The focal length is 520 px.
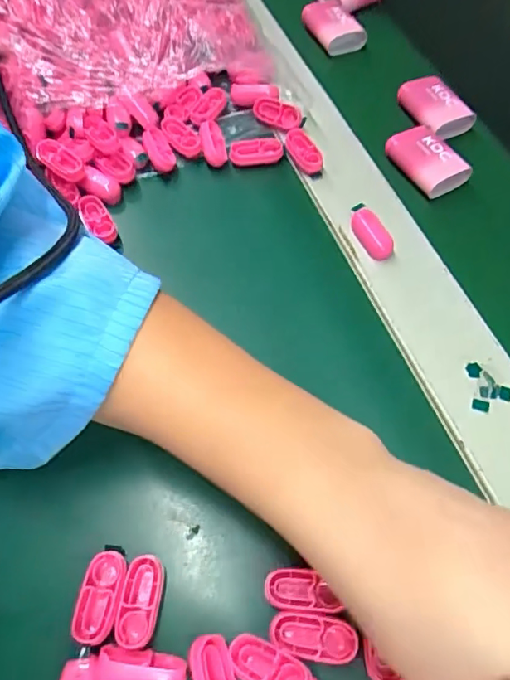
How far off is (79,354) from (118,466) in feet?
0.351

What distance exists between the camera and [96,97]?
31.0 cm

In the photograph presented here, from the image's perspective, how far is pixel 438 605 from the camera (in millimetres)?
156

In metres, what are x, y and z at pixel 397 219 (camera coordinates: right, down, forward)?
(0.085, -0.072, 0.309)

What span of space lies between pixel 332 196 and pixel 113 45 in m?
0.166

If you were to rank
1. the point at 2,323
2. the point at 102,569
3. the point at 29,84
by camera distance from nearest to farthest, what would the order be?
the point at 2,323 → the point at 102,569 → the point at 29,84

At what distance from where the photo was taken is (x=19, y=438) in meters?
0.216

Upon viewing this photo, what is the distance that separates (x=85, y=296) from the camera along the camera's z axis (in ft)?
0.641

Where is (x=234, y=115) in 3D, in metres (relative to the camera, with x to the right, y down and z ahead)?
(-0.014, -0.155, 0.359)

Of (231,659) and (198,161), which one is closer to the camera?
(231,659)

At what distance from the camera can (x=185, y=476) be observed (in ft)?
0.932

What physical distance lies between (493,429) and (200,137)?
0.243 m

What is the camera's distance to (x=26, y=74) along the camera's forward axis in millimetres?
315

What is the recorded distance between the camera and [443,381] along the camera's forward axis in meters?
0.266

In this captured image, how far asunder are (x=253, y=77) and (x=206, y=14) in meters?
0.049

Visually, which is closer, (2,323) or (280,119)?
(2,323)

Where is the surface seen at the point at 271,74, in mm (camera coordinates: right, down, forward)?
(12, -187, 365)

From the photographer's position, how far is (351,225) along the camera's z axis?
0.309 m

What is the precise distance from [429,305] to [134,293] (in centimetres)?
16.7

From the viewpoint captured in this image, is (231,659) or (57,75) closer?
(231,659)

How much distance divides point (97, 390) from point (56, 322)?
2.9 centimetres

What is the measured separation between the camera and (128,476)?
0.912 feet

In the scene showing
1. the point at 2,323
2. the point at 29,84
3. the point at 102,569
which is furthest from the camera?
the point at 29,84
